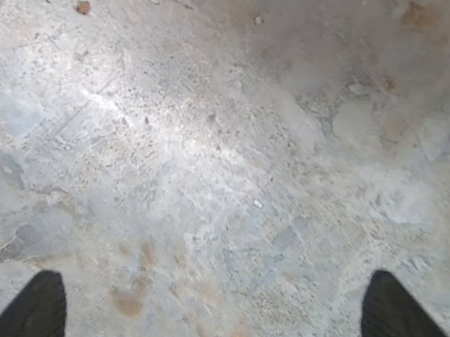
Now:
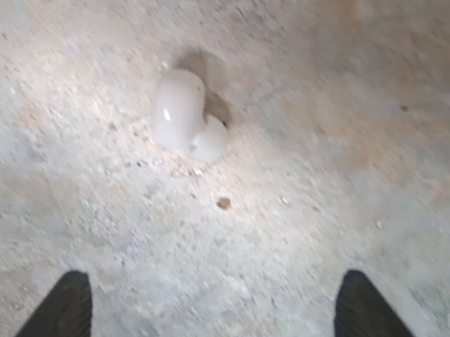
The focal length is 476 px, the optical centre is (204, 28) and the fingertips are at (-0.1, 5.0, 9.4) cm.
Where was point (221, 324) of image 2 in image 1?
[92, 152]
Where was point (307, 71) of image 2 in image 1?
out of view
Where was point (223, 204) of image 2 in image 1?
[82, 9]
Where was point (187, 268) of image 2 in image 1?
[48, 90]
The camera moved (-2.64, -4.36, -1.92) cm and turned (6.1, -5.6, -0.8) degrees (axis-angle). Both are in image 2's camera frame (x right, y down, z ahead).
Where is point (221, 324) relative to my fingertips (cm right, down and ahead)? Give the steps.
Same point in image 1: (92, 152)
Lens distortion: small, but non-square pixels can throw off triangulation
Estimated depth ~ 15.9 cm
Right of the camera ~ 0.6 cm
Down from the camera ~ 9.2 cm
From the fingertips = (right, down, depth) - fingertips = (0.6, 9.2, 15.9) - (-0.1, 5.0, 9.4) = (0.7, 4.2, 6.5) cm
Would closing now pinch that exact spot? no
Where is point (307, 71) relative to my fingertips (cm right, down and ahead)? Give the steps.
Same point in image 1: out of view, so can't triangulate
Estimated depth ~ 13.7 cm
Right of the camera = (x - centre x) * depth / focal length = (307 - 204) * 13.7 / 476 = 3.0 cm
Down from the camera = (y - centre y) * depth / focal length = (71 - 28) * 13.7 / 476 = 1.2 cm
From the fingertips = (right, down, depth) - fingertips = (3.0, 1.2, 13.7) - (-0.1, 5.0, 9.4) = (3.1, -3.8, 4.3) cm
Would closing now pinch that exact spot? no
